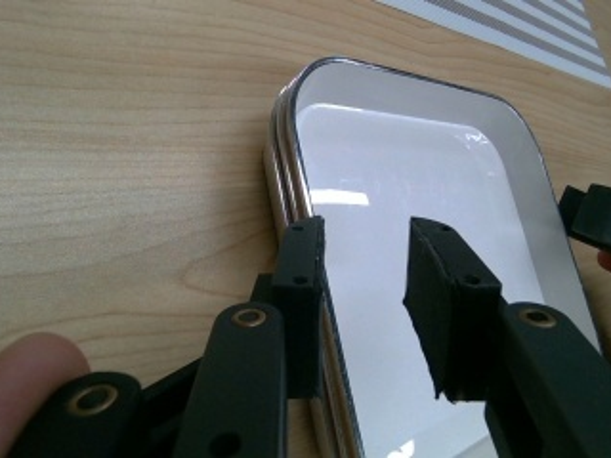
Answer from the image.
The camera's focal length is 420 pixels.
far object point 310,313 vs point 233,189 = point 233,189
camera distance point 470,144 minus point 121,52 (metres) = 0.08
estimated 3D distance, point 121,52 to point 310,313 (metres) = 0.11
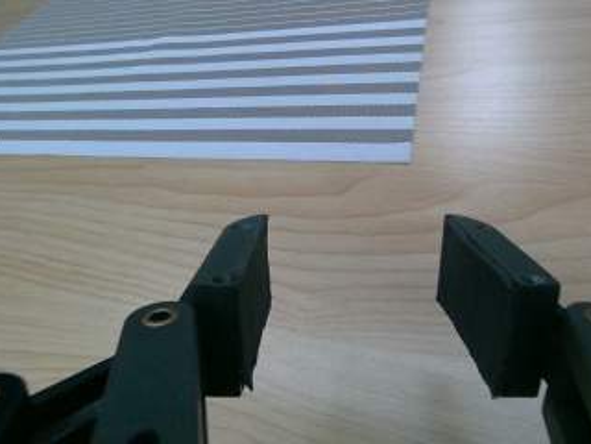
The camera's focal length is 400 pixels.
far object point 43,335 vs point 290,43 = point 290,43
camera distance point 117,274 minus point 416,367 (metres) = 0.06
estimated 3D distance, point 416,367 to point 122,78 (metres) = 0.31
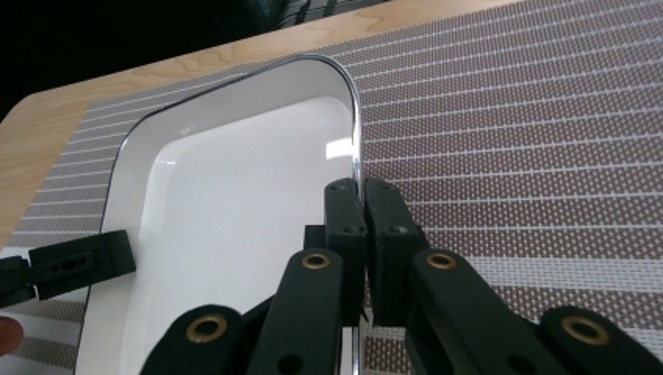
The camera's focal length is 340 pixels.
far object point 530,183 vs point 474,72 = point 474,72
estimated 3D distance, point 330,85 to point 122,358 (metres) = 0.18
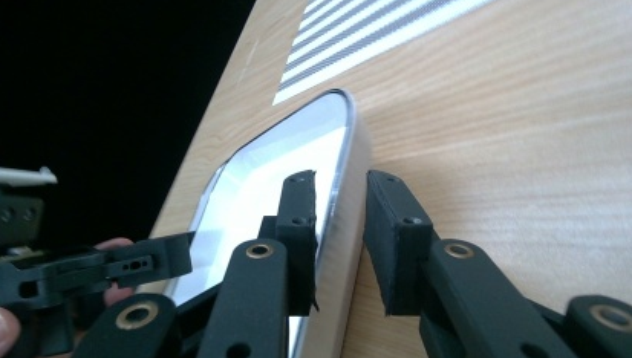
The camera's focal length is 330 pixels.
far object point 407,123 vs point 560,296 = point 407,123
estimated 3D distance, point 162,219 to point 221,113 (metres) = 0.14
